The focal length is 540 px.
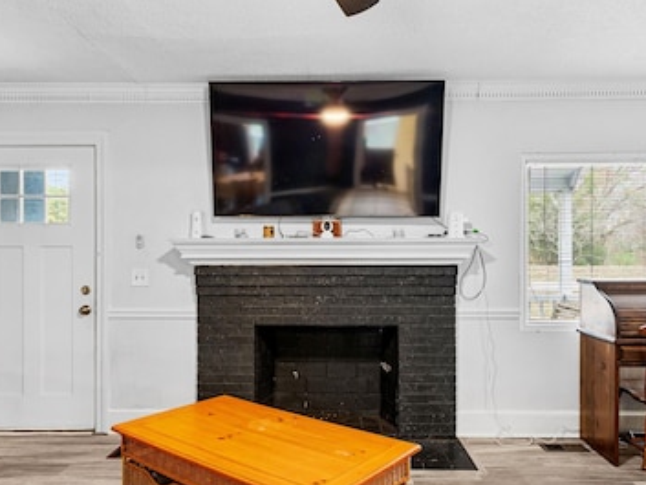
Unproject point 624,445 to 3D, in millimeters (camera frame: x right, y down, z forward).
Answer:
(1955, 1318, 3395)

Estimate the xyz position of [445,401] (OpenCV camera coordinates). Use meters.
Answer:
(0.82, 1.07, 3.52)

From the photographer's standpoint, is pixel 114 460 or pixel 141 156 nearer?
pixel 114 460

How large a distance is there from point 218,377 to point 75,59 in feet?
7.17

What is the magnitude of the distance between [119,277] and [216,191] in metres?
0.91

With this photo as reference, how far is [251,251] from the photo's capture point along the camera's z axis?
11.6 ft

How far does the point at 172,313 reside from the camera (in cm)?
372

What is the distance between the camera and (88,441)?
3517mm

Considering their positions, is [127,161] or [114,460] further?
[127,161]

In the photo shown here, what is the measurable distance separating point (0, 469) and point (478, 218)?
3.36 meters

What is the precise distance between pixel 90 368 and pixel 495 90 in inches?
133

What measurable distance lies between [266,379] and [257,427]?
1.33 metres

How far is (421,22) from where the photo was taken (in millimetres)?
2764

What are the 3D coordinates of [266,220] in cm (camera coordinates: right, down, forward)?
(-39, -15, 374)

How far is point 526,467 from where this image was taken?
3094 mm

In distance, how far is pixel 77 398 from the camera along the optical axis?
370cm

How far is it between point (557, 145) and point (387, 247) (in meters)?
1.39

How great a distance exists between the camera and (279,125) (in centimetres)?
360

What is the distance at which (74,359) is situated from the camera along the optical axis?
12.2 feet

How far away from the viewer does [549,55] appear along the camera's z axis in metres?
3.20
